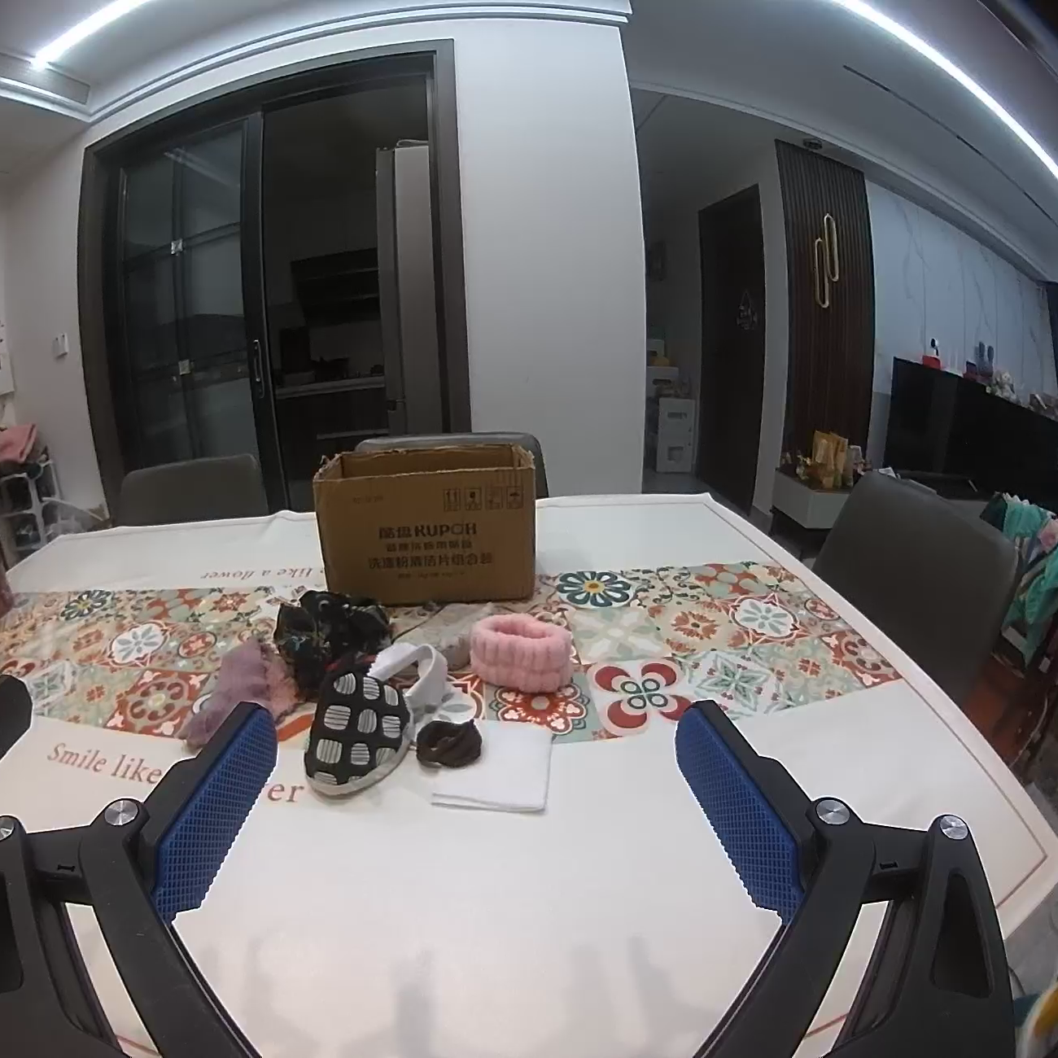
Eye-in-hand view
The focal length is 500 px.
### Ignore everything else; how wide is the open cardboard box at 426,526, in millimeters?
229 mm.

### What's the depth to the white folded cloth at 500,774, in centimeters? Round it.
33 cm.

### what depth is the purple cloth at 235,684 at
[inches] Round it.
15 in.

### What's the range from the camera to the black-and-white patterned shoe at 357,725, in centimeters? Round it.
32 cm.

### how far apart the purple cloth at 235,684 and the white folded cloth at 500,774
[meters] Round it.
0.24 m.

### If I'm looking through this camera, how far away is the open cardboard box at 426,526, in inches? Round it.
20 in.

